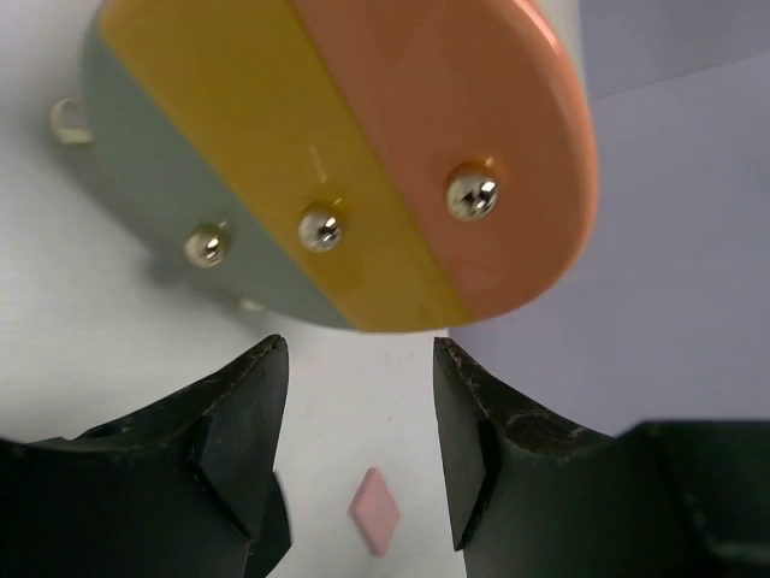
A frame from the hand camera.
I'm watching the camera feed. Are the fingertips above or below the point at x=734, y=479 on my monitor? above
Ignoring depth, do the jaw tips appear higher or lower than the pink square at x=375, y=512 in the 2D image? higher
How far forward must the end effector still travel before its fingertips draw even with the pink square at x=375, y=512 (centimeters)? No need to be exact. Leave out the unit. 5
